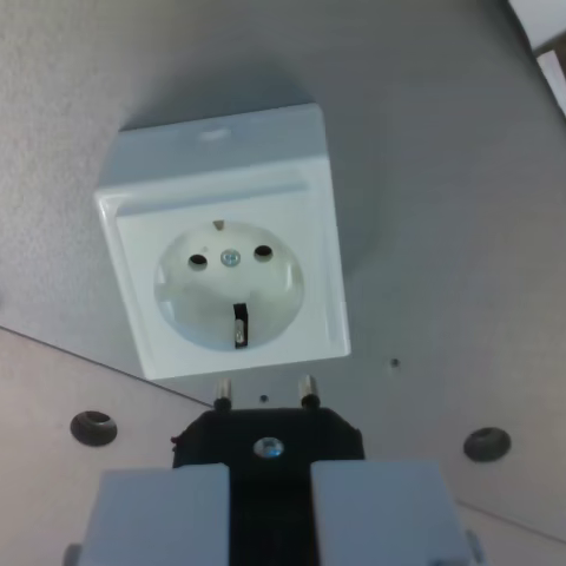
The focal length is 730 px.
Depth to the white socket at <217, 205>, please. ~18.0 centimeters
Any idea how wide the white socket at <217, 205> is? ~5.9 centimeters
